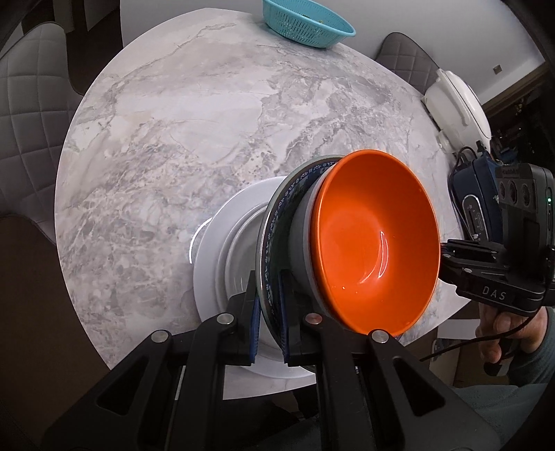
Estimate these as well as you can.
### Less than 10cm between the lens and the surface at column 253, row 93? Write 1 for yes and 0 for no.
0

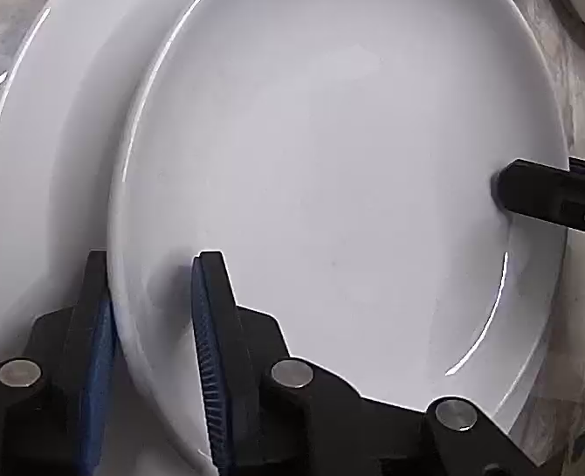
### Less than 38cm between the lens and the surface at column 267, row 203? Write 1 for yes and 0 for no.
1

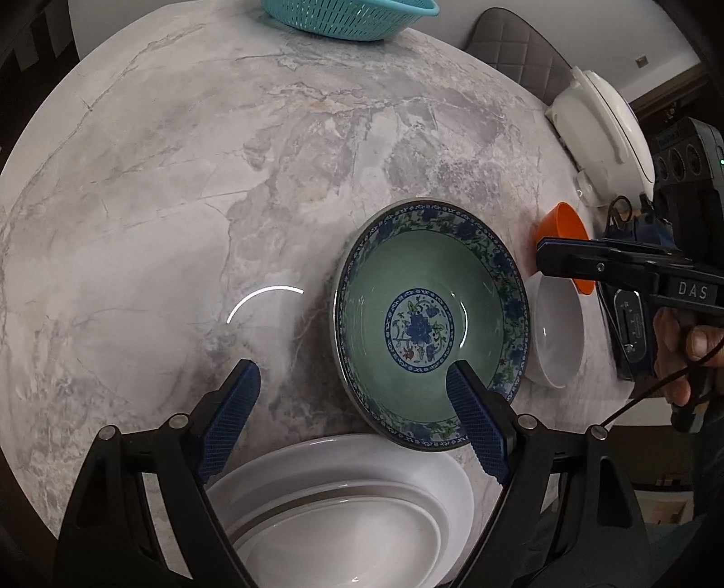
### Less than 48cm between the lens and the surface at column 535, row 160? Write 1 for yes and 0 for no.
1

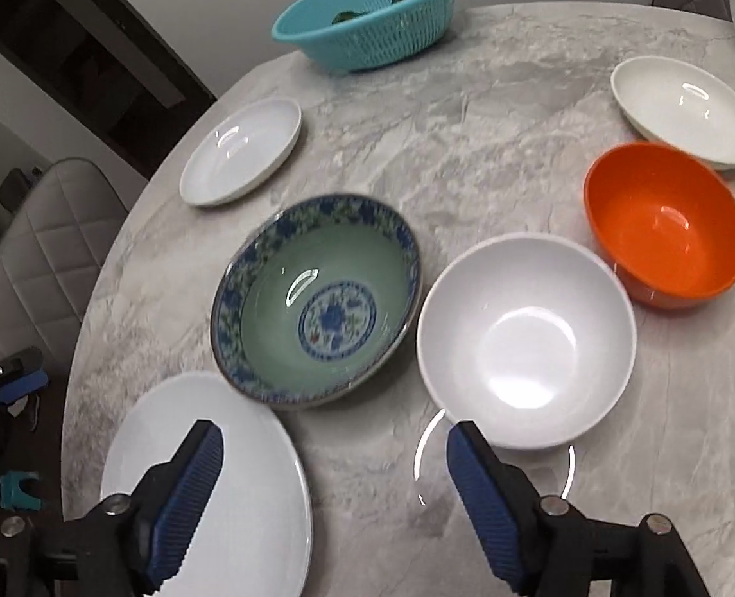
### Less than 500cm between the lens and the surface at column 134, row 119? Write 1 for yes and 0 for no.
1

